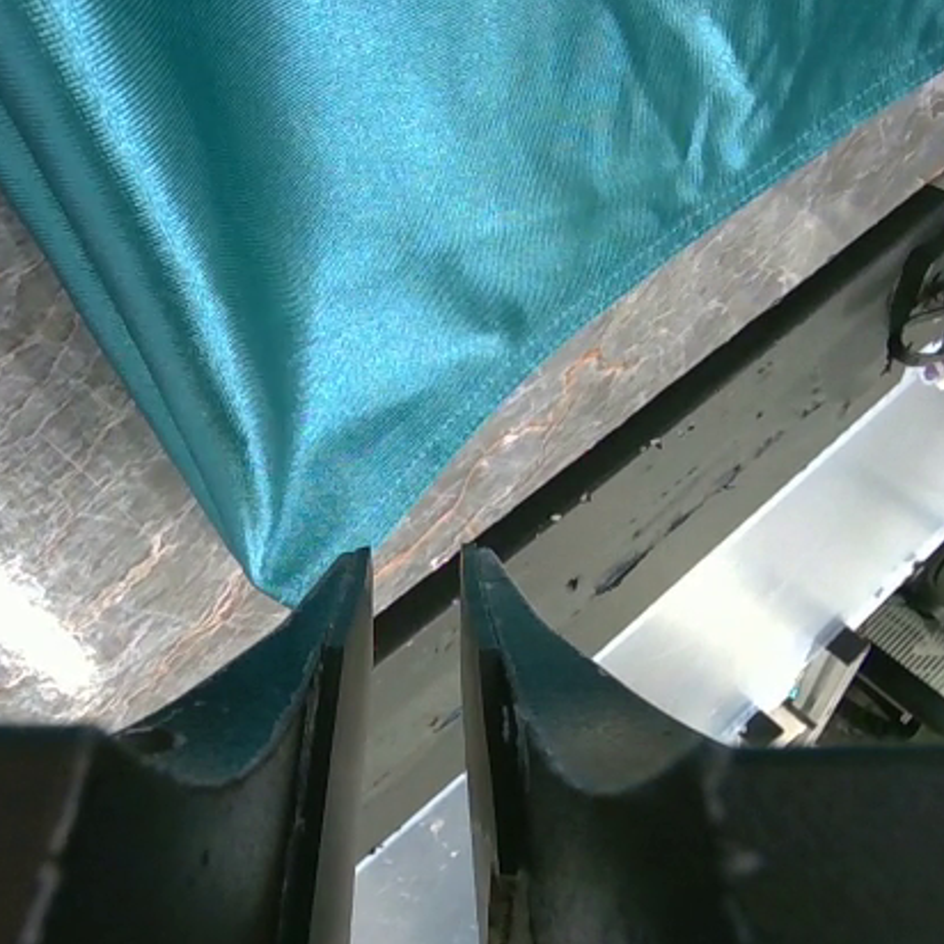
Along the direction of approach, how far does the cloth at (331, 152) lie ahead of the tips (centimeters)? Answer in JSON. Answer: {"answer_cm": 4.8}
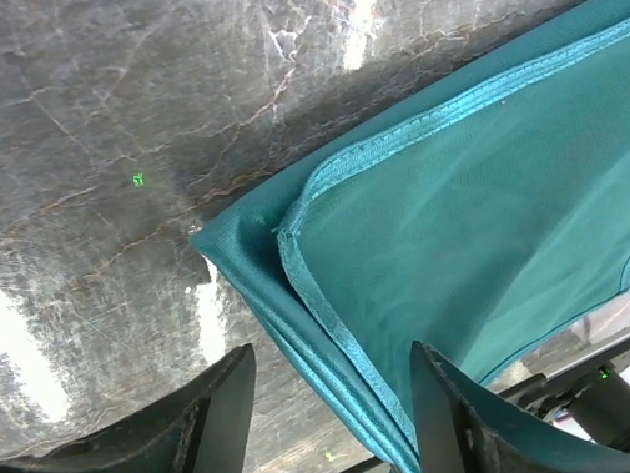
Along the direction of approach, how far does the cloth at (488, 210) lie ahead of the tips (centimeters)? Answer in JSON. Answer: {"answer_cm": 6.9}
